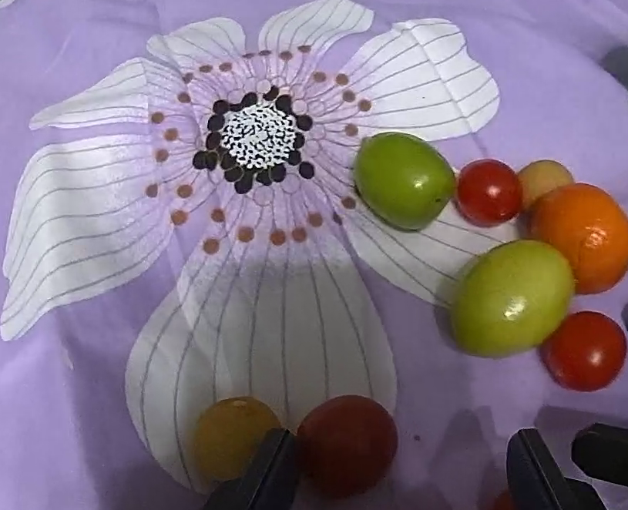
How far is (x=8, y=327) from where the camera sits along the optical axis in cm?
13.6

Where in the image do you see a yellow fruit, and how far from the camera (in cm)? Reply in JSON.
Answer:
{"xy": [229, 432], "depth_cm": 12.2}

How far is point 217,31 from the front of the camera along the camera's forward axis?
9.69 inches

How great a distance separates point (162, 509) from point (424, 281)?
11.9cm

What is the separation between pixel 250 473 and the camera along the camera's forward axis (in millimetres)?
94

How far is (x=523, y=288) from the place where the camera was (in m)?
0.137

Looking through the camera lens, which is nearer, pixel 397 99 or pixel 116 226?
pixel 116 226

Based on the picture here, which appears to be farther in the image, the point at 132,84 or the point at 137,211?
the point at 132,84

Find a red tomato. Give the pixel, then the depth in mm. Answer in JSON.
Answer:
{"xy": [346, 444], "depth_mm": 116}

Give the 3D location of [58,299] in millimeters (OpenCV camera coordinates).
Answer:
(-81, 11, 134)

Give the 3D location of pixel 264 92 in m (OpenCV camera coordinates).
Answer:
(-0.024, -0.072, 0.203)

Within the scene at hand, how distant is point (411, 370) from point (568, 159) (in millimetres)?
131

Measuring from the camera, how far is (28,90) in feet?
0.784

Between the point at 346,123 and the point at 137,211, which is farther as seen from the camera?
the point at 346,123

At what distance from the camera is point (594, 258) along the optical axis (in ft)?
0.478

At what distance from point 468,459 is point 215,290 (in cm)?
10.1

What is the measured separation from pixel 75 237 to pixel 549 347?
168 mm

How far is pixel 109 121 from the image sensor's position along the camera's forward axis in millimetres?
186

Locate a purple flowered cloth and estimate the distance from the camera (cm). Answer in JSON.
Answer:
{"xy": [21, 328], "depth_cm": 13.2}

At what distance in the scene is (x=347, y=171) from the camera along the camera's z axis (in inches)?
7.87
